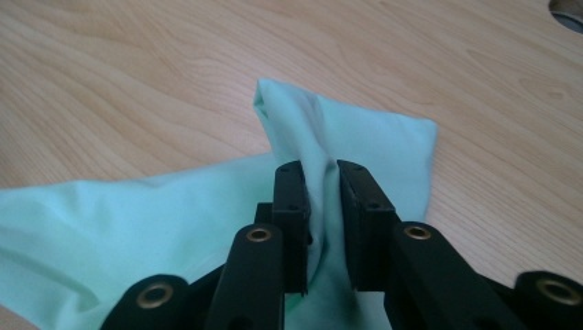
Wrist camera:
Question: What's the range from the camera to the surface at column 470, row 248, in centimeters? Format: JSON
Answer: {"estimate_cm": 15.0}

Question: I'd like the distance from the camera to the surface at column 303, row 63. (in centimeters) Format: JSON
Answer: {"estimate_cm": 20.3}

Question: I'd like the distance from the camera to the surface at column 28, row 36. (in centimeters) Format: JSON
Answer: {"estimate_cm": 20.7}

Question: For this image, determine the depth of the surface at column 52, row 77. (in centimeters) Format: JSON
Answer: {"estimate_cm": 19.0}

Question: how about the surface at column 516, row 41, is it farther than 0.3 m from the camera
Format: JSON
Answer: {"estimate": false}

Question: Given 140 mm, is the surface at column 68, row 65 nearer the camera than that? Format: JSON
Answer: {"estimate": false}

